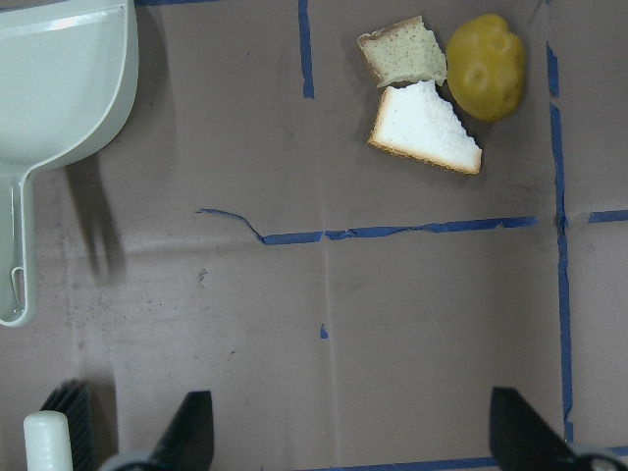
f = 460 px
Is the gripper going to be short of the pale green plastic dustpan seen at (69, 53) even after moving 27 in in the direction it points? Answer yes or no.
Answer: No
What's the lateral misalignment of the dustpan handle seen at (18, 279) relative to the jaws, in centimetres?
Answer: Seen from the wrist camera, the dustpan handle seen at (18, 279) is offset from the fingertips by 26.0 cm left.
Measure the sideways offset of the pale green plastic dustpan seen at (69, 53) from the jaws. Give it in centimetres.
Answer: To line the gripper up with the pale green plastic dustpan seen at (69, 53), it needs to move 24.9 cm left.
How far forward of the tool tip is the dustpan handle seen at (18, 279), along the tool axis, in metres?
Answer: Along where the gripper points, the separation between its tips and the dustpan handle seen at (18, 279) is 0.218 m.
